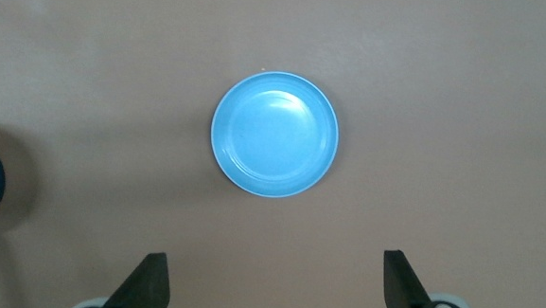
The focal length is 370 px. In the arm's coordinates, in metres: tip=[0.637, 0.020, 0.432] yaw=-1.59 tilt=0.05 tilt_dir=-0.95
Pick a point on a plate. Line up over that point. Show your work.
Plate: pixel (273, 122)
Spot straight below the gripper: (280, 138)
Error right in the picture ~ -0.010 m
Error up in the picture ~ 0.026 m
Picture right, in the arm's axes = (cos(yaw), sin(yaw)) = (cos(-1.59), sin(-1.59)) = (-0.019, -1.000)
Picture up, in the arm's axes = (-sin(yaw), cos(yaw)) = (1.000, -0.019)
Move = error right * picture right + error up * picture up = -0.010 * (-0.019, -1.000) + 0.026 * (1.000, -0.019) = (0.026, 0.010) m
New position = tip + move = (0.637, 0.020) + (0.026, 0.010) = (0.663, 0.030) m
Length of the move = sqrt(0.026**2 + 0.010**2) = 0.028 m
Lined up already (within 0.02 m)? 0.028 >= 0.02, so no
